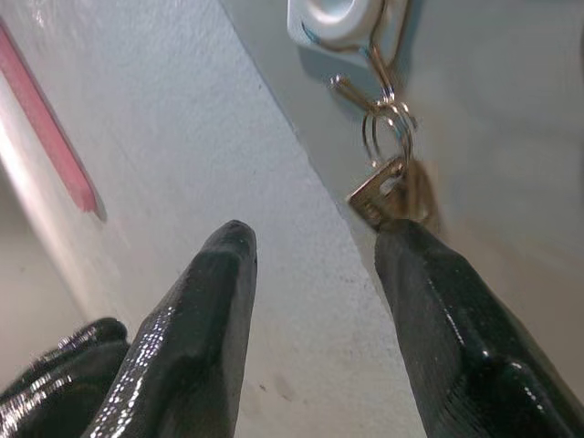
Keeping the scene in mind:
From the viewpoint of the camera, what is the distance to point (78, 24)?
271 mm

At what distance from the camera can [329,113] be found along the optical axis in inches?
4.68

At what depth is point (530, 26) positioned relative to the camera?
0.234ft

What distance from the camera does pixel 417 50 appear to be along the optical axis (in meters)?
0.090

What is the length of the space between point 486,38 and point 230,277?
0.073 meters

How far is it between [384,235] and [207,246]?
0.051 m

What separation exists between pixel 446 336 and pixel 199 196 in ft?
0.647

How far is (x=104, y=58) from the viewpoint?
26.1 cm

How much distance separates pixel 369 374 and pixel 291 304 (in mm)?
54

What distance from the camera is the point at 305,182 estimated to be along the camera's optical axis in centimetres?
14.9

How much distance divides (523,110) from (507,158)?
0.011m

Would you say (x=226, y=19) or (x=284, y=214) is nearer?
(x=226, y=19)

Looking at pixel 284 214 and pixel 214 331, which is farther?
pixel 284 214

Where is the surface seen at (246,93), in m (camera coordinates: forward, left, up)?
(0.155, 0.018, 0.051)

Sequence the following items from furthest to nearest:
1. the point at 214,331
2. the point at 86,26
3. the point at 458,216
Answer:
the point at 86,26
the point at 458,216
the point at 214,331

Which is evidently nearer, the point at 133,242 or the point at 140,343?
the point at 140,343

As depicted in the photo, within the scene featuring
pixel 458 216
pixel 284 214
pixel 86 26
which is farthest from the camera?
pixel 86 26

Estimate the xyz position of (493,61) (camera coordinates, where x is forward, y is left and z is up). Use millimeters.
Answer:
(79, -43, 33)

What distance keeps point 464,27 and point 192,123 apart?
0.507 feet

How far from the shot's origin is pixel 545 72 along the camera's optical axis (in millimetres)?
73

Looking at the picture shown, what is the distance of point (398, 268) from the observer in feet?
0.307

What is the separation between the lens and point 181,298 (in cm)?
6.6

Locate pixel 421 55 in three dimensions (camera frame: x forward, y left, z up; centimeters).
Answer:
(8.9, -3.2, 3.9)
